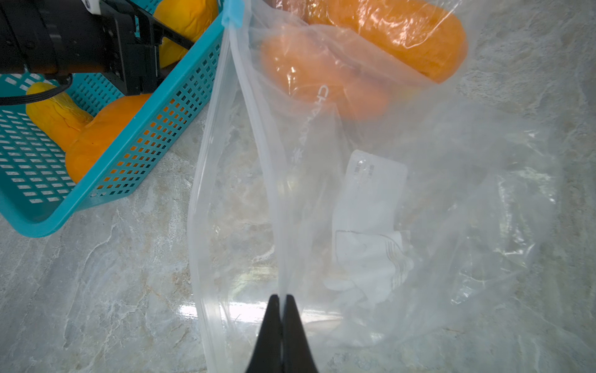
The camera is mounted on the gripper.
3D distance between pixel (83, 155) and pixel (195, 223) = 14.4 centimeters
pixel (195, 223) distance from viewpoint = 29.2 centimeters
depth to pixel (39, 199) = 22.3 centimeters
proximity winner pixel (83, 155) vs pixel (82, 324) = Pixel (83, 155)
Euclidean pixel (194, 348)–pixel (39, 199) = 24.2 centimeters
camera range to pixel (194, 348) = 27.6 centimeters
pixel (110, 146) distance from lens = 19.6 centimeters
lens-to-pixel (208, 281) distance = 28.2 centimeters
